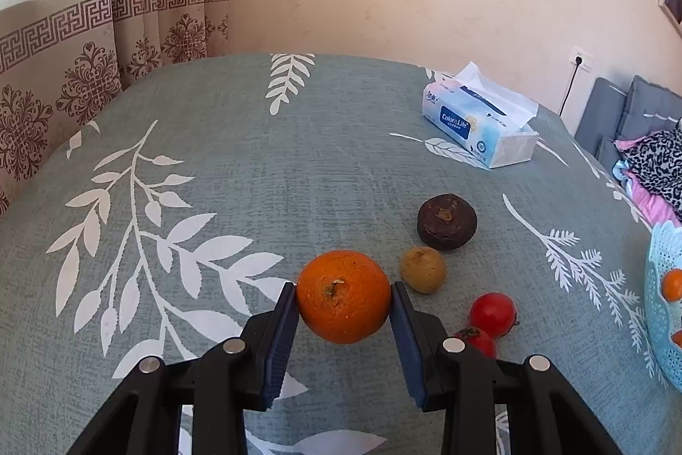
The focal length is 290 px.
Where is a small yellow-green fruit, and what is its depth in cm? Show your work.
Location: (422, 270)
Opposite edges: (406, 251), (441, 287)
Size in pixels = √((441 - 406)² + (287 - 251)²) = 50 px
Real size ≈ 3.0 cm
Depth = focal length · real size / size in pixels = 290 · 3.0 / 50 = 17.4 cm
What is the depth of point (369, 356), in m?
0.138
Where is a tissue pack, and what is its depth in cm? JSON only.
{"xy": [482, 124], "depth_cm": 26.7}
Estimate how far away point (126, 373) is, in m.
0.105
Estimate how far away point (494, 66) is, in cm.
97.8
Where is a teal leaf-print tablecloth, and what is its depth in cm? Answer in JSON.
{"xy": [204, 187], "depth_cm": 20.7}
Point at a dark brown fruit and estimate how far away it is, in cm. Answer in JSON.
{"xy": [447, 221], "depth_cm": 18.9}
